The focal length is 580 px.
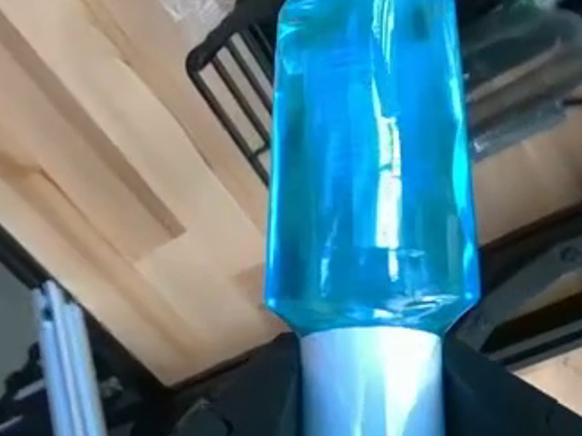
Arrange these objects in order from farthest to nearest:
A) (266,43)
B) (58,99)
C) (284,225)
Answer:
(58,99) → (266,43) → (284,225)

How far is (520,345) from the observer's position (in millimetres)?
317

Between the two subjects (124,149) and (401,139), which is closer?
(401,139)

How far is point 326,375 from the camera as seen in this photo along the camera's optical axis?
83 millimetres

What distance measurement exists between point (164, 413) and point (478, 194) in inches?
9.36

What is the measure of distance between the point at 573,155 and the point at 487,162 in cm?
4.0

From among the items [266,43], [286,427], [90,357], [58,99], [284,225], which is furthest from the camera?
[90,357]

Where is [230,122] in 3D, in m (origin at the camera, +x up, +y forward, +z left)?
(0.045, 0.279, 0.028)

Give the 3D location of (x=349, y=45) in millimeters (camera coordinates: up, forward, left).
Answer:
(28, 96, -10)

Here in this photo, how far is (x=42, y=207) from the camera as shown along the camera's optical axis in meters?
0.332

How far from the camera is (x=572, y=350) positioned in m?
0.312

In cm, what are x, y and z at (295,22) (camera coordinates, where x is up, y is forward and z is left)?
(3.4, 10.4, -0.1)

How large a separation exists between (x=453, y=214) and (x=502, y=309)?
0.700 feet

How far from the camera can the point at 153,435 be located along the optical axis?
353mm

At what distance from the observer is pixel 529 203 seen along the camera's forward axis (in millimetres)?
290

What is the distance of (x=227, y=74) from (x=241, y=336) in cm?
16.4

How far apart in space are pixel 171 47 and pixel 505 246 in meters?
0.193

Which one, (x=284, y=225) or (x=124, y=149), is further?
(x=124, y=149)

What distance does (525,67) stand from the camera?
0.573 ft

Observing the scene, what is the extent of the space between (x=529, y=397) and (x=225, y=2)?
23.1 cm

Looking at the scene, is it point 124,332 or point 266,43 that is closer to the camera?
point 266,43

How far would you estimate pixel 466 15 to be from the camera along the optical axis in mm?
238

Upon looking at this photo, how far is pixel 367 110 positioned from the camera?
3.62 inches
